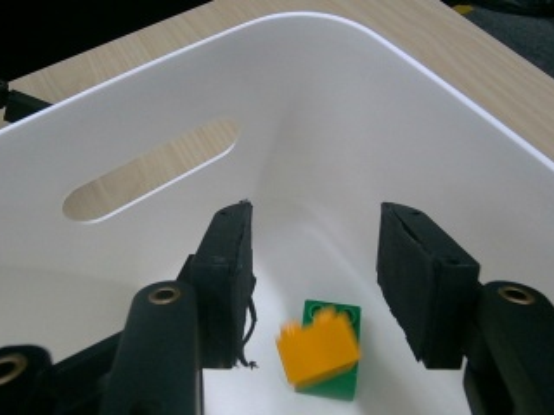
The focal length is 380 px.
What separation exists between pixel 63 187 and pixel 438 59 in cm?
32.6

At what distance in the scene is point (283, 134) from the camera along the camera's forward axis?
0.19 metres

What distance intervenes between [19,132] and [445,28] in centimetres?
37.4

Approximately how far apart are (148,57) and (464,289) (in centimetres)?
36.7

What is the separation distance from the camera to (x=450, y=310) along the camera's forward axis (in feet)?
0.22

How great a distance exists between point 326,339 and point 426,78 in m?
0.13

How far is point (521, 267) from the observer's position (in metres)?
0.13

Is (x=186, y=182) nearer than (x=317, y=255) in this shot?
Yes

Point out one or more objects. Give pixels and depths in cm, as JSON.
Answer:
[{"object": "small orange plastic building block", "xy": [317, 346], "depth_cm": 19.1}]

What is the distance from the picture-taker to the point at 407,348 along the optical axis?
0.703 ft

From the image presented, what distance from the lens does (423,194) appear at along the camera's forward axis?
0.510 feet

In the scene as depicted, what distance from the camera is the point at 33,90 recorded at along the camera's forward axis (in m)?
0.34

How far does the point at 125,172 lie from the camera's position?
0.967 ft

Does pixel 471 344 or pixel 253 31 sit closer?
pixel 471 344

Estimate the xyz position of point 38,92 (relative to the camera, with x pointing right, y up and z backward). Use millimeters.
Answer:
(-216, 105, -343)

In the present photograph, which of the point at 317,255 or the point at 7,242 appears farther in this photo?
the point at 317,255

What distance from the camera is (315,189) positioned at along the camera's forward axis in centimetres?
22.0

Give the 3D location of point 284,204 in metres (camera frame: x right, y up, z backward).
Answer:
(0.005, 0.002, -0.239)
